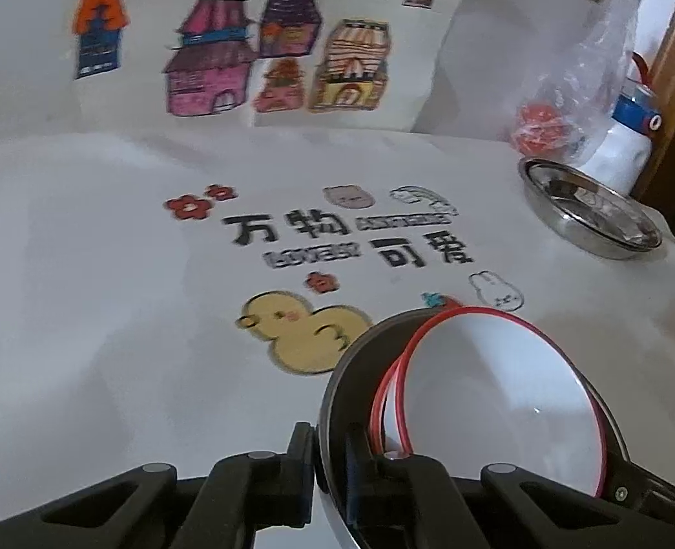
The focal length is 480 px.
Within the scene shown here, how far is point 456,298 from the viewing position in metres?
0.316

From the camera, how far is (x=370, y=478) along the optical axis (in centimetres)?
9.9

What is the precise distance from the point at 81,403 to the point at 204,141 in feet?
0.900

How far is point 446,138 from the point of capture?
0.553 meters

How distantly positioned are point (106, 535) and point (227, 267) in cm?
22.8

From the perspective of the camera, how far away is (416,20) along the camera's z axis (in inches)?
17.83

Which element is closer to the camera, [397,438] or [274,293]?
[397,438]

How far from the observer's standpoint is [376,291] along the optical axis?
0.300 metres

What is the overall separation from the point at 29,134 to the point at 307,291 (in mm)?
287

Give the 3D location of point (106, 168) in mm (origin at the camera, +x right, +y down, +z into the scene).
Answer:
(-175, -84, 334)

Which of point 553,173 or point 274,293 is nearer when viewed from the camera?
point 274,293

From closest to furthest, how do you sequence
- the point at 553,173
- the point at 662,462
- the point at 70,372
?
the point at 70,372, the point at 662,462, the point at 553,173

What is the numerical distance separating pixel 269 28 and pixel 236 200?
0.175 metres

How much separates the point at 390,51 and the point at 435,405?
410 millimetres

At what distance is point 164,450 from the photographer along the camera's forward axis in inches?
7.18

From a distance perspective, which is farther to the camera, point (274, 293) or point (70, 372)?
point (274, 293)

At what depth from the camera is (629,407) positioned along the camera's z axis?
10.75 inches

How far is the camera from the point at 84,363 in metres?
0.203

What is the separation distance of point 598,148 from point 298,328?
50.5 cm

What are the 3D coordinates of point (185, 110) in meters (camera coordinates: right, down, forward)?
(-0.137, -0.152, 0.411)

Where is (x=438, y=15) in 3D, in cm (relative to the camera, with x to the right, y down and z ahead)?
(10.8, -27.9, 45.8)

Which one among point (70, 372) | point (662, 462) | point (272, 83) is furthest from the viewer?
point (272, 83)

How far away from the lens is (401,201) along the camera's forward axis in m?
0.401
